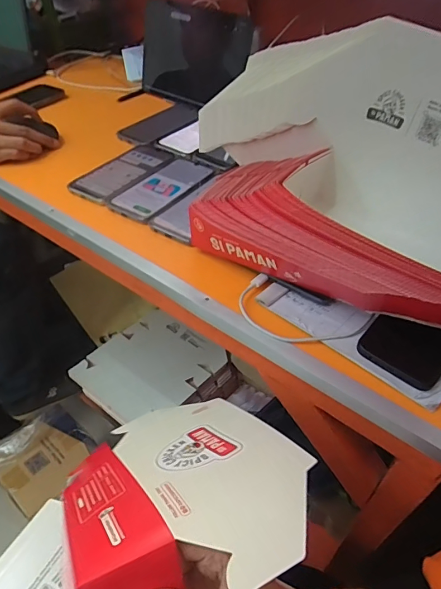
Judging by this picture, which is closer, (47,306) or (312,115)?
(312,115)

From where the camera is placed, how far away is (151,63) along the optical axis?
932 mm

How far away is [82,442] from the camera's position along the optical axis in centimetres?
95.6

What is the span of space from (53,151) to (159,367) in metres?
0.560

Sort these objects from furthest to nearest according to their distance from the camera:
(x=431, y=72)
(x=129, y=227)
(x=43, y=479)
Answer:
1. (x=43, y=479)
2. (x=129, y=227)
3. (x=431, y=72)

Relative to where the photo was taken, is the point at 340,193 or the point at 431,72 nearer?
the point at 431,72

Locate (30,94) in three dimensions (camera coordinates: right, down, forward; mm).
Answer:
(-399, -420, 942)

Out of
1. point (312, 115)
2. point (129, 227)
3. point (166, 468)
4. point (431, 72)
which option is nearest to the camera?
point (166, 468)

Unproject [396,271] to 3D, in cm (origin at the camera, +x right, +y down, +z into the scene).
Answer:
(15.0, -1.9, 34.8)

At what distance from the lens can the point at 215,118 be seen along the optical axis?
532 millimetres

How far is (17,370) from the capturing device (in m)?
1.070

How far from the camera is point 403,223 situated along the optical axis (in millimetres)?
477

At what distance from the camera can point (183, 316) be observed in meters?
0.503

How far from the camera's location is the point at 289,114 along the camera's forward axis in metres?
0.475

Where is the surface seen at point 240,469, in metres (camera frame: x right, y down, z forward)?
(0.016, 0.137, 0.314)

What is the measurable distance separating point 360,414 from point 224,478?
154 mm

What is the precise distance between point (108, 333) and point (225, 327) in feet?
2.689

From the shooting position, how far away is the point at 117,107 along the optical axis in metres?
0.886

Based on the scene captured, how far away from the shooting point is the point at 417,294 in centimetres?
34.7

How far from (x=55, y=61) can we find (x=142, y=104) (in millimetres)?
368

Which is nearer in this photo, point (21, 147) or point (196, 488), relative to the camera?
point (196, 488)

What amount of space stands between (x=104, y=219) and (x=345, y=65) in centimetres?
35.8

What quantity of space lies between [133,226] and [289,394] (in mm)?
308
